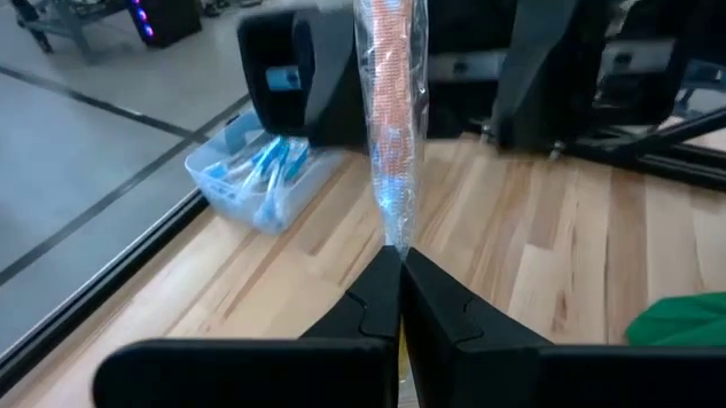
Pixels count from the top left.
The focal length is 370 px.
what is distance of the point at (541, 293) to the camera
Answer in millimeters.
406 millimeters.

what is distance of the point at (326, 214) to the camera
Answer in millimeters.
503 millimeters.

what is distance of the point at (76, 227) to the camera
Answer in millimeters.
1677 millimeters.

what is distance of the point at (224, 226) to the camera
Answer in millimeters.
493 millimeters.

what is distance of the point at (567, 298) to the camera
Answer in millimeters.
400 millimeters.

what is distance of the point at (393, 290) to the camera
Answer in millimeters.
78 millimeters.

